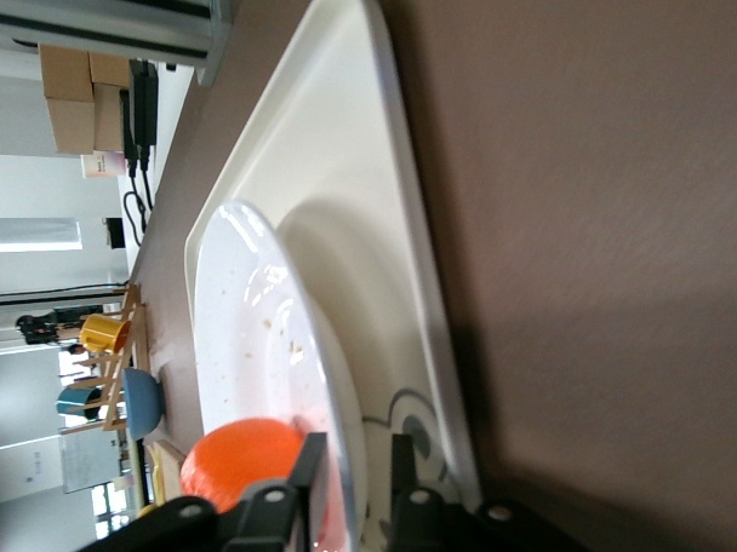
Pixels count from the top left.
Q: Lateral offset, tool tip to the plate near [270, 360], in m?
A: 0.057m left
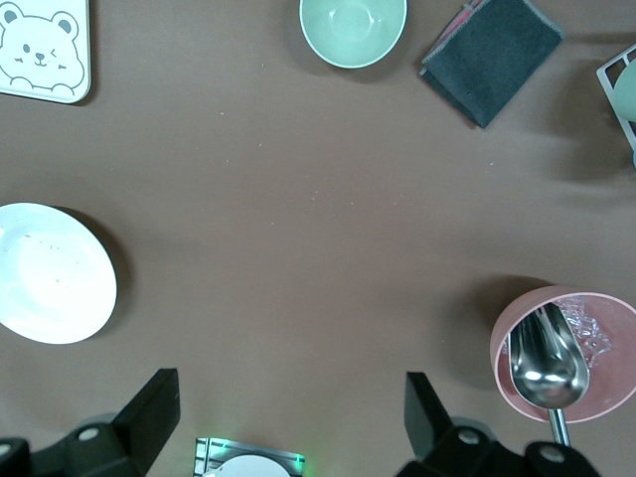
Q: Lateral offset, tool tip to the blue bowl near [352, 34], in m?
A: 0.054m right
